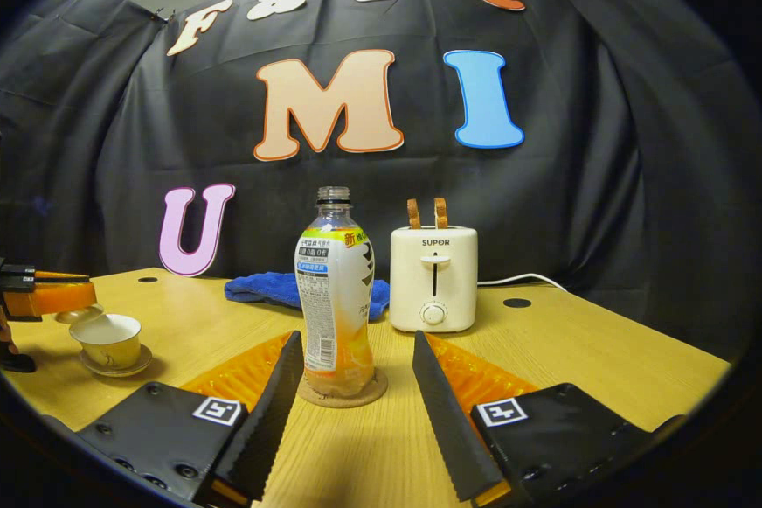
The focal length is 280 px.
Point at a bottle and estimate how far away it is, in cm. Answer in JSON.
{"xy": [335, 265], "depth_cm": 19.2}
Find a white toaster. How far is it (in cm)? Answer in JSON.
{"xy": [432, 307], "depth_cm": 34.3}
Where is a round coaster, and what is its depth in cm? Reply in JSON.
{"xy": [374, 390], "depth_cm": 22.4}
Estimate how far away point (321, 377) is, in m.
0.205
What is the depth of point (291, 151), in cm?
65.9
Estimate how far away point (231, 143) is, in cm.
70.0
